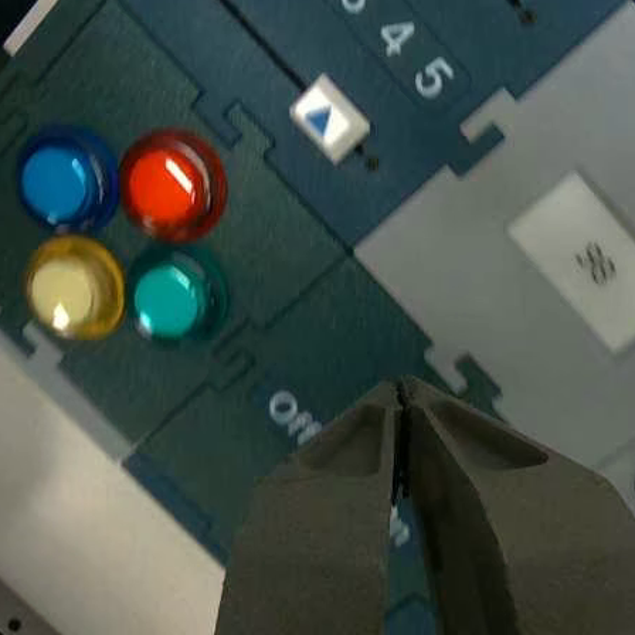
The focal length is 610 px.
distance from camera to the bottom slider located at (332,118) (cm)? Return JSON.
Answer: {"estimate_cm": 15.6}
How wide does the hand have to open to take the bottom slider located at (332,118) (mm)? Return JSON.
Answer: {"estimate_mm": 19}
